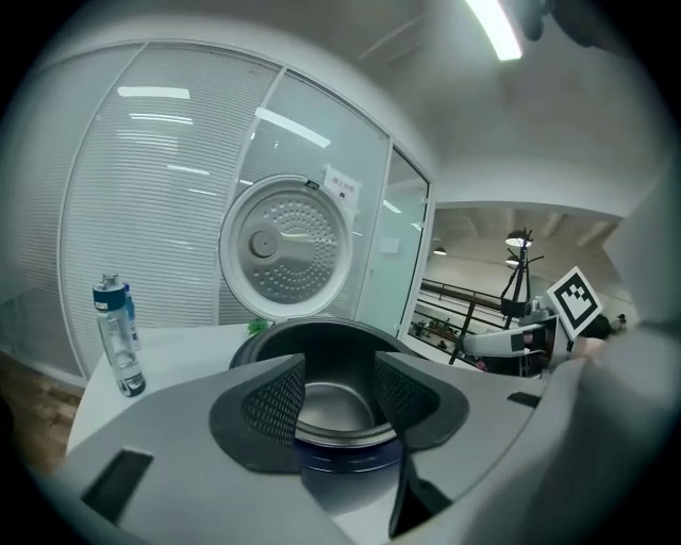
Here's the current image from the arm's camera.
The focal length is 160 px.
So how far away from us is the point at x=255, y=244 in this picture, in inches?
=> About 9.1 inches from the camera.
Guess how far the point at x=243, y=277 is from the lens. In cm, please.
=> Around 22.8 centimeters.
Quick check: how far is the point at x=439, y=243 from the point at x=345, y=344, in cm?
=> That's roughly 544.4 centimeters.
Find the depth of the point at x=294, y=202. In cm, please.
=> Roughly 27.1 centimeters from the viewpoint.
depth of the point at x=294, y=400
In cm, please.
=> It's roughly 8.9 centimeters from the lens.
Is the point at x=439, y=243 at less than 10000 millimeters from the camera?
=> Yep
